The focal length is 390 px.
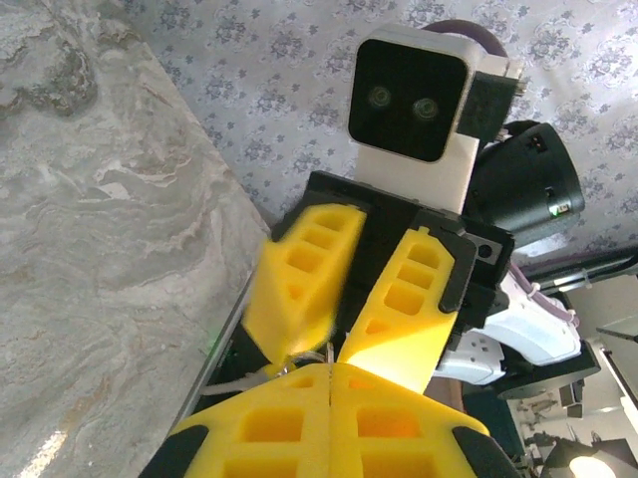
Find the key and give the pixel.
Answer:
[328,351]

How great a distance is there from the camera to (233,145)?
674 mm

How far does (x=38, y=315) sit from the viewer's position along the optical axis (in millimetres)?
302

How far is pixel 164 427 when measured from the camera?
0.36m

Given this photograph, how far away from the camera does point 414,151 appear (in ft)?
0.52

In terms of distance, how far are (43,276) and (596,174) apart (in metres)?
0.73

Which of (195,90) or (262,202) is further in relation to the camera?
(262,202)

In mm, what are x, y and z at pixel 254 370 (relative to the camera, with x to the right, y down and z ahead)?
(-78, 148, 439)

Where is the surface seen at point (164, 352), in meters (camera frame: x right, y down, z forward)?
(-0.162, 0.114, 0.396)

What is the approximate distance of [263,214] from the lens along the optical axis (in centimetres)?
73.3

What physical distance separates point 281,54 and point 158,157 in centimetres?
25.0

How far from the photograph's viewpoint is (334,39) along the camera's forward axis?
1.860 feet

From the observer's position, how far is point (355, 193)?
0.553 ft

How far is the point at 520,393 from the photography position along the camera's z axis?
0.46 metres

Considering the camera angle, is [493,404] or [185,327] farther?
[493,404]

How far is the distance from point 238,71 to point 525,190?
0.52 m

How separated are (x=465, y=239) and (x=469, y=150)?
0.04 meters

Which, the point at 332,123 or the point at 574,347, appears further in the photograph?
the point at 332,123
